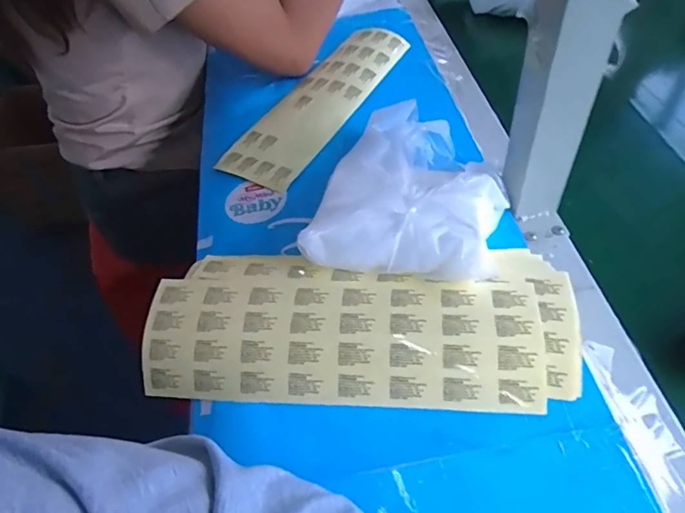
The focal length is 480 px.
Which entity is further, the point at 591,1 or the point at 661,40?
the point at 661,40

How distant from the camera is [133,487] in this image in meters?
0.203

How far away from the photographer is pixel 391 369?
0.342 metres

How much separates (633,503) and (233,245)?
0.361m

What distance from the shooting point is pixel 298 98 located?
1.919 ft

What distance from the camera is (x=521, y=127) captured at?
15.53 inches

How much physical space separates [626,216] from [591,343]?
1094 mm

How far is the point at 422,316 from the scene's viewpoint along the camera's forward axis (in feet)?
1.157

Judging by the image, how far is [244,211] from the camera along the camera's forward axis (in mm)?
481

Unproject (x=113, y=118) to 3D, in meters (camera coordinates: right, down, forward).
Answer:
(-0.293, -0.177, 0.613)

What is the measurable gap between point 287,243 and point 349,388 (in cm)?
15.8

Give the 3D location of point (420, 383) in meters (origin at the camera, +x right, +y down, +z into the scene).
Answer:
(0.055, 0.089, 0.338)

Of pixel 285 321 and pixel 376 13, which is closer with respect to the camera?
pixel 285 321

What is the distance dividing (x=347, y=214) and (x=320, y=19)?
0.350 m

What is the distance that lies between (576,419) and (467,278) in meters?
0.119

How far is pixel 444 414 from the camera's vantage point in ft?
1.092

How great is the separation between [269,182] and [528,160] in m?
0.253

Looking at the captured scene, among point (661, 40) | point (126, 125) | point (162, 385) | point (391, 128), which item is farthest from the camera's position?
point (661, 40)

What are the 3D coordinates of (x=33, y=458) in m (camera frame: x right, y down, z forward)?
(-0.123, 0.080, 0.190)

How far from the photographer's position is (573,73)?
0.334 m

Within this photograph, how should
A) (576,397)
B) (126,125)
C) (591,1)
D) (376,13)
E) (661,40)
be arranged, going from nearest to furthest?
(591,1)
(576,397)
(126,125)
(376,13)
(661,40)

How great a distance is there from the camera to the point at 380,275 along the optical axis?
1.255ft
